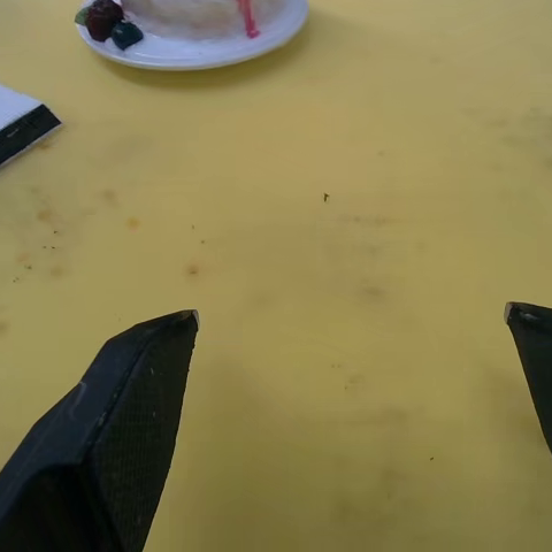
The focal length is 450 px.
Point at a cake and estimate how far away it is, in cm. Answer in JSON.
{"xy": [202, 20], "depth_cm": 21.7}
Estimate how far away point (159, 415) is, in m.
0.079
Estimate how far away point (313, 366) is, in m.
0.127
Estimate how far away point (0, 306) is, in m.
0.145
